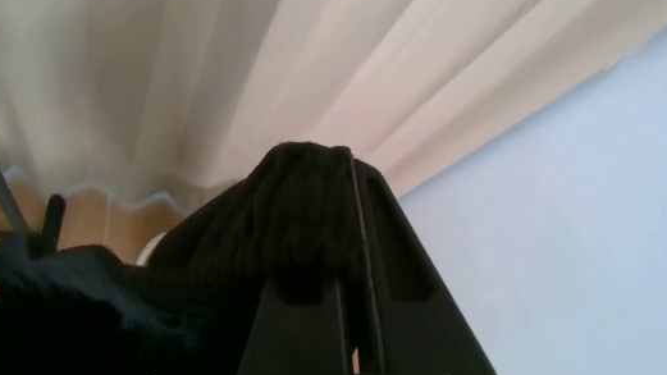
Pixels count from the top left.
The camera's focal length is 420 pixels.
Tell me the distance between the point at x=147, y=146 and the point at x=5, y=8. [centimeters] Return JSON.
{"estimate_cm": 46.4}
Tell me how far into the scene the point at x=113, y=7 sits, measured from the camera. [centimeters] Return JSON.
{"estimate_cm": 62.2}
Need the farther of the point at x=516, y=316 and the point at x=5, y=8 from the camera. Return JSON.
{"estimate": "point at x=516, y=316"}
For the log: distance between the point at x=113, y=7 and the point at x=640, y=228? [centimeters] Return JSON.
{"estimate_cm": 93.8}
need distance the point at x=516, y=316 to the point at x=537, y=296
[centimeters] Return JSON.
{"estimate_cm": 6.7}
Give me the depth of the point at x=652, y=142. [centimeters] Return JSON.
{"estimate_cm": 74.2}
